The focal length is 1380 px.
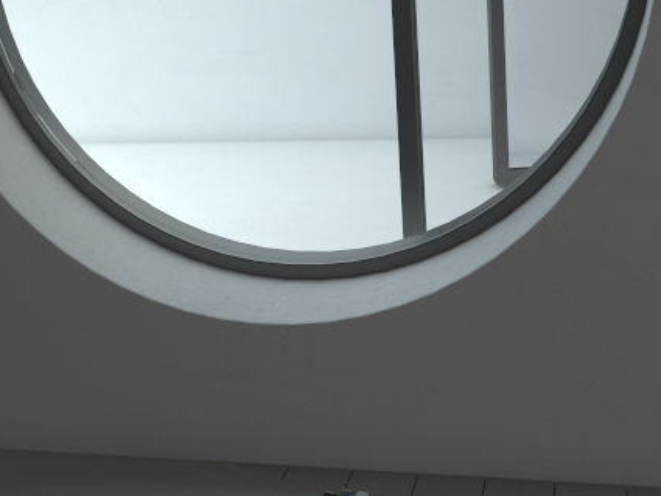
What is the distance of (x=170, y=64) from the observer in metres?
22.9

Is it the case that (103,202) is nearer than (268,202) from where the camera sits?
Yes

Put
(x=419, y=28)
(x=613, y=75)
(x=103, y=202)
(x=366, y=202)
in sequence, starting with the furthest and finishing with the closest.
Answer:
(x=419, y=28), (x=366, y=202), (x=103, y=202), (x=613, y=75)

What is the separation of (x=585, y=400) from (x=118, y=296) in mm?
937

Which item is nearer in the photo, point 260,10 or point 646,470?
point 646,470

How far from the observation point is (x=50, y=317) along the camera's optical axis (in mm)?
2863

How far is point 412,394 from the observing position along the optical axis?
2.74 meters

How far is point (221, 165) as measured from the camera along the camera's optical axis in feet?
74.3

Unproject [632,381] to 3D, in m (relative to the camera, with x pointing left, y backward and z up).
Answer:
(-0.55, -2.64, -0.24)

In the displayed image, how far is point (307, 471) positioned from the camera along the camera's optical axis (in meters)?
2.81

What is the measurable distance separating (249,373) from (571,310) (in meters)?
0.65

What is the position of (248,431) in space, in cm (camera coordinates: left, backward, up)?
(17, -284, -37)

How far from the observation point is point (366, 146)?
22869 mm

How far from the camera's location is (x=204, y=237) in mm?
20383

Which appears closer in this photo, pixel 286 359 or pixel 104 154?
pixel 286 359

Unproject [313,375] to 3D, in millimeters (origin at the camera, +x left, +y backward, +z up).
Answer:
(36, -2773, -252)

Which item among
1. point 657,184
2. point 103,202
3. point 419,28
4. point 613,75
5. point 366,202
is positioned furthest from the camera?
point 419,28

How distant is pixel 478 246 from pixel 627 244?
33 cm

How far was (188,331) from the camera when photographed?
2.80m

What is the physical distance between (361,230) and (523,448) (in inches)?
748

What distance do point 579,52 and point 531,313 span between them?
47.0 metres

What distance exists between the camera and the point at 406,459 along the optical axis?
110 inches

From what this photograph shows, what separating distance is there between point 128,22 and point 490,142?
18570mm
